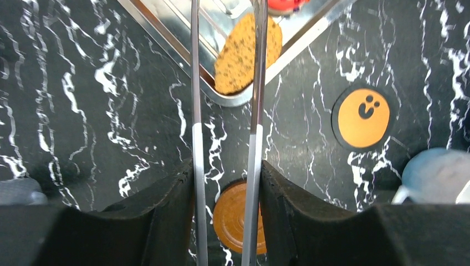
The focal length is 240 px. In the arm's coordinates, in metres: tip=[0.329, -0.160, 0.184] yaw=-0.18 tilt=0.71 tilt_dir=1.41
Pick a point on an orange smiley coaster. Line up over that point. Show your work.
Orange smiley coaster: at (363, 108)
Going straight down, the gripper lands at: (230, 126)
Offset right in the image ≈ 0.170 m
Offset up in the image ≈ 0.026 m
Image right, in the arm's axes = (cos(yaw), sin(yaw)) = (cos(-0.18), sin(-0.18)) = (0.984, -0.179)
Image up, in the arm's axes = (-sin(yaw), cos(yaw)) = (0.179, 0.984)
Move = offset right × image right + offset up × image up = 0.170 × (0.984, -0.179) + 0.026 × (0.179, 0.984) = (0.172, -0.005) m
New position = tip + move = (0.329, -0.160) + (0.172, -0.005) = (0.501, -0.165) m
Length of the move = √(0.172² + (-0.005)²) = 0.172 m
Lined up already (within 0.02 m)? 0.172 ≥ 0.02, so no
